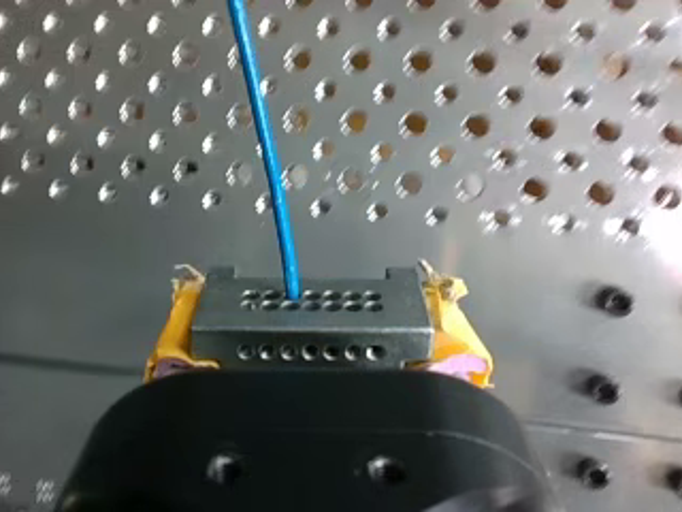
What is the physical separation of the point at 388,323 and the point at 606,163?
133mm

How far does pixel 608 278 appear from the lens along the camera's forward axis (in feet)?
0.707

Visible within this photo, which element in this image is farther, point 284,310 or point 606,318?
point 606,318

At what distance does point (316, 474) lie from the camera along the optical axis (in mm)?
71

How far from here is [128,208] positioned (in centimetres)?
23.7

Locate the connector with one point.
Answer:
(307,321)

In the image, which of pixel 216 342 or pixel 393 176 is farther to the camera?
pixel 393 176

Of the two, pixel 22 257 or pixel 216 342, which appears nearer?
pixel 216 342

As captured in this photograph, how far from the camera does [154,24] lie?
22.7cm

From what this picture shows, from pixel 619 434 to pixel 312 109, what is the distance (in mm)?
151

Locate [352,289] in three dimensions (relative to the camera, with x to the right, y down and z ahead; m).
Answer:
(0.002, 0.006, 0.123)

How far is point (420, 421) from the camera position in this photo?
0.259 feet

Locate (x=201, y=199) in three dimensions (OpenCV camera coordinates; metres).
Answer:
(-0.051, -0.021, 0.232)

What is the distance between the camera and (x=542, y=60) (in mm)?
213

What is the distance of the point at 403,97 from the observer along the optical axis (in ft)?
0.719

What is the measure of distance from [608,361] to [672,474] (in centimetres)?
4.4

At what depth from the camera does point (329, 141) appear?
0.739 feet
